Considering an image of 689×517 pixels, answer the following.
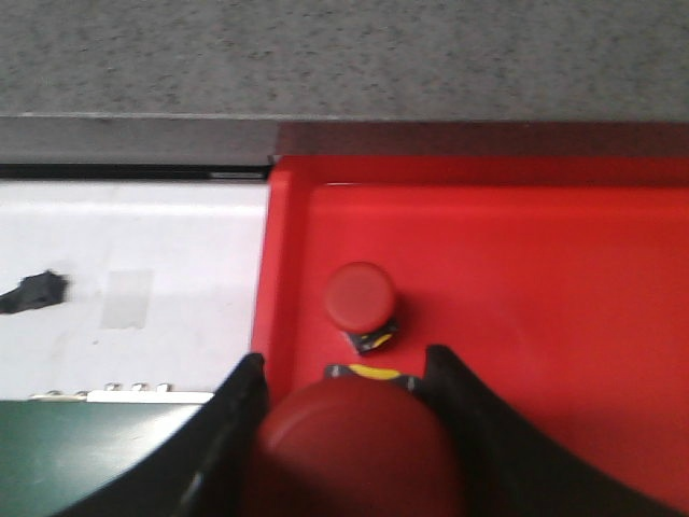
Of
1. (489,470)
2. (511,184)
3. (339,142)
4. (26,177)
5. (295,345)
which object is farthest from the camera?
(26,177)

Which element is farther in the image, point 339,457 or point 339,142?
point 339,142

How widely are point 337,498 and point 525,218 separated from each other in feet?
1.008

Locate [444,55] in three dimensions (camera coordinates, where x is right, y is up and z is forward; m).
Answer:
(0.059, 0.108, 0.302)

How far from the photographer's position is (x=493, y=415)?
83mm

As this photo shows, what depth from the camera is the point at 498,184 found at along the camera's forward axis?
0.366 m

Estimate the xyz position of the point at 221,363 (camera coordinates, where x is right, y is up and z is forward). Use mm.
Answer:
(-76, -75, 340)

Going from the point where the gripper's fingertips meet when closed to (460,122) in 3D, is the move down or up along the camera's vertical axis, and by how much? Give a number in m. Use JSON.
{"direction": "up", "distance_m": 0.099}

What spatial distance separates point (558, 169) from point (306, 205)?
16.8 cm

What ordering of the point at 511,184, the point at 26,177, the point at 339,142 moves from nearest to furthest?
the point at 339,142, the point at 511,184, the point at 26,177

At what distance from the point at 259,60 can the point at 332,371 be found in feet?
0.806

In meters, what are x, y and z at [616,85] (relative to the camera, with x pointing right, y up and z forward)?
(0.148, 0.086, 0.288)

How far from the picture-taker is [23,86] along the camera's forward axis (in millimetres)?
315

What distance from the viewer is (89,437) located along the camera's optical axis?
26.5cm

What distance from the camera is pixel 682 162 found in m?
0.324

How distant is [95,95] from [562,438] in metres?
0.335

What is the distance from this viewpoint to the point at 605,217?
1.164 ft

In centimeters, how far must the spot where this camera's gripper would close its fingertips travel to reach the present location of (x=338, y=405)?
2.7

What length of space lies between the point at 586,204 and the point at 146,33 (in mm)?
301

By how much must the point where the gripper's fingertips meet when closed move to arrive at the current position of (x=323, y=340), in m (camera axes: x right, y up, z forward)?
(-0.014, -0.029, 0.223)

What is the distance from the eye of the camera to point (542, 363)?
1.065 feet

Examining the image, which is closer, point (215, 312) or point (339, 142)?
point (339, 142)

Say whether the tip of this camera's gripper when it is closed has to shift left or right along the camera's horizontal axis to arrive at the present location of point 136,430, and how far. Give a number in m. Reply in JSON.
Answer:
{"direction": "left", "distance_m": 0.104}

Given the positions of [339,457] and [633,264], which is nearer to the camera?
[339,457]

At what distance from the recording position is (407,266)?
35.3 centimetres

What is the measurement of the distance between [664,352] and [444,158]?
0.177 m

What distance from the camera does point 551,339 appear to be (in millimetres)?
329
